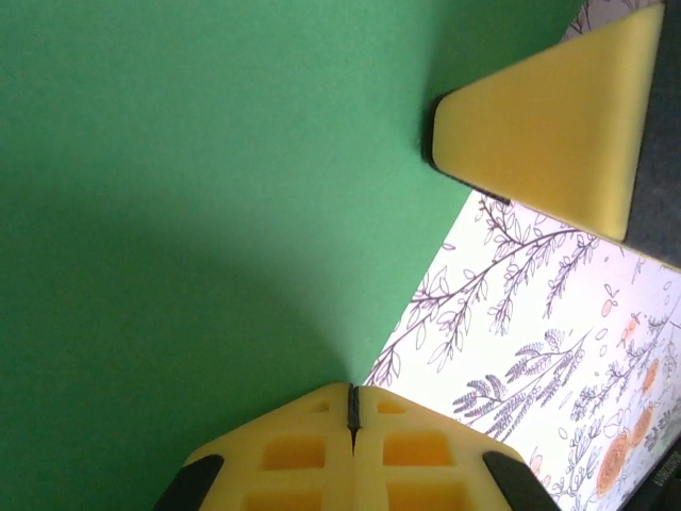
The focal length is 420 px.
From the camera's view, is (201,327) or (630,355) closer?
(201,327)

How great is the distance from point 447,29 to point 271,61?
0.04 metres

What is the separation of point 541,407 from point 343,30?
15.3cm

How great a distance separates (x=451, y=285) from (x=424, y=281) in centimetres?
1.1

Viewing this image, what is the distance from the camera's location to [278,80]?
68mm

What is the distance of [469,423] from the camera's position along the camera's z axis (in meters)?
0.13

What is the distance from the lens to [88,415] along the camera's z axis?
0.06 meters

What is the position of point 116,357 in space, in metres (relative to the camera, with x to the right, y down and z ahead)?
(-0.035, 0.015, 0.063)

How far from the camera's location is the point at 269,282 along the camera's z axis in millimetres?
76

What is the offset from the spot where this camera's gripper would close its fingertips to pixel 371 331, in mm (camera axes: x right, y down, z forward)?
(5, -17, 2)

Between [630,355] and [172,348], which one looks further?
[630,355]

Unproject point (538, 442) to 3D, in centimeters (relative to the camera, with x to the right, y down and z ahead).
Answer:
(7.9, 7.6, 16.7)

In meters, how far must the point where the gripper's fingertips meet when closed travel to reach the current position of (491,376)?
0.06

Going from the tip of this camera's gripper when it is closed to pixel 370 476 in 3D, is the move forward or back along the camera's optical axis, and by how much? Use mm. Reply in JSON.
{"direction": "back", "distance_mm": 35}

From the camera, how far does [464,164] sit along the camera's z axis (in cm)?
8.4

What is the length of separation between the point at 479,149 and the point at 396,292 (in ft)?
0.12

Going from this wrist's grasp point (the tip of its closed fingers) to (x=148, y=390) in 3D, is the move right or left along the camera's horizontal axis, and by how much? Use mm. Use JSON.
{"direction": "left", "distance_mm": 34}

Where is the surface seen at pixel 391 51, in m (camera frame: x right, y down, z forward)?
(0.009, -0.040, 0.081)

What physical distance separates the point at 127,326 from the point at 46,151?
0.088 ft

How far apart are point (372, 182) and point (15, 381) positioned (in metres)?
0.07

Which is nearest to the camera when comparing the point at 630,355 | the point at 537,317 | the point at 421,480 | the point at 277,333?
the point at 421,480

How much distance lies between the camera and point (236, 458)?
0.06m

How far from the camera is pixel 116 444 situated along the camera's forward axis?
66mm

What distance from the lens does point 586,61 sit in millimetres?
64

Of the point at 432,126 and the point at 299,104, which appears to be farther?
the point at 432,126

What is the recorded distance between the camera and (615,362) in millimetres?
202

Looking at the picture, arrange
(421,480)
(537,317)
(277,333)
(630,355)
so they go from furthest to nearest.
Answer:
(630,355) → (537,317) → (277,333) → (421,480)
